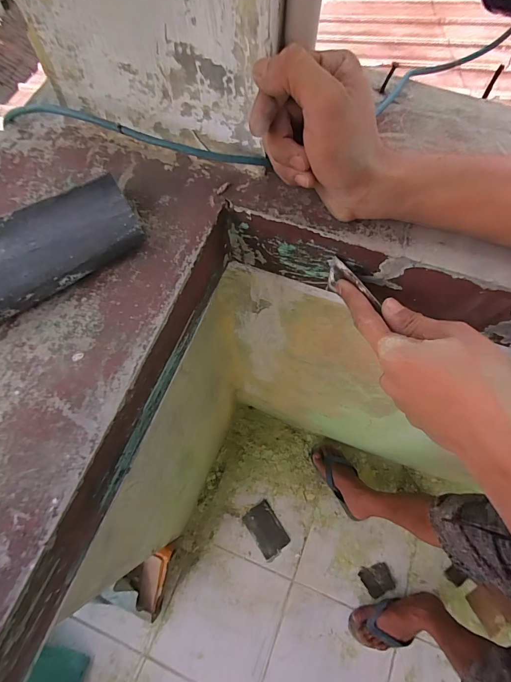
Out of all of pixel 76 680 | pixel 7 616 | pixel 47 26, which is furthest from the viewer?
pixel 76 680

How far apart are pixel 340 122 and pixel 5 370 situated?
0.886ft

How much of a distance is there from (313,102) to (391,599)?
44.98 inches

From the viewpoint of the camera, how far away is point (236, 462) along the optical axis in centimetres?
108.0

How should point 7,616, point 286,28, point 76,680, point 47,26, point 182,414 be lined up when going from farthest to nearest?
point 76,680 → point 182,414 → point 47,26 → point 286,28 → point 7,616

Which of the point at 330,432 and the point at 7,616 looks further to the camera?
the point at 330,432

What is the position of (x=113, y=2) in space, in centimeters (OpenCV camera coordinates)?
(-9.1, -21.7, 22.9)

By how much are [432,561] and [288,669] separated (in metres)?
0.481

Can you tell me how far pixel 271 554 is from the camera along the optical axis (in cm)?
96.6

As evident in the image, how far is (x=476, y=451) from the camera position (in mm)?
207

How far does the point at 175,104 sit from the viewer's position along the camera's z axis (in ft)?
0.904

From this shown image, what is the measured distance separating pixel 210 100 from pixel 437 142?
8.41 inches

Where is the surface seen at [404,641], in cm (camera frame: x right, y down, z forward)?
(38.3, 76.7, 84.6)

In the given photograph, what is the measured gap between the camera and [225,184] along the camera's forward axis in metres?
0.296

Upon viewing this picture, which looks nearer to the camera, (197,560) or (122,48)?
(122,48)

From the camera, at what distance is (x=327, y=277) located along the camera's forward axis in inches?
12.95

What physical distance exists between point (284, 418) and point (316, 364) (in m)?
0.514

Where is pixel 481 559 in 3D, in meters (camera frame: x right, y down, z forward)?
(0.375, 0.363, 0.552)

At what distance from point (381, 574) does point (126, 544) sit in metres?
0.778

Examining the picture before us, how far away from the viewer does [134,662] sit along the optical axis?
33.66 inches

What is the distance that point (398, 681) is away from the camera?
0.851m

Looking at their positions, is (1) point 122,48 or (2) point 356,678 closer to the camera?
(1) point 122,48

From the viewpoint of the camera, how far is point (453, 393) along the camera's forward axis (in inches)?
8.59
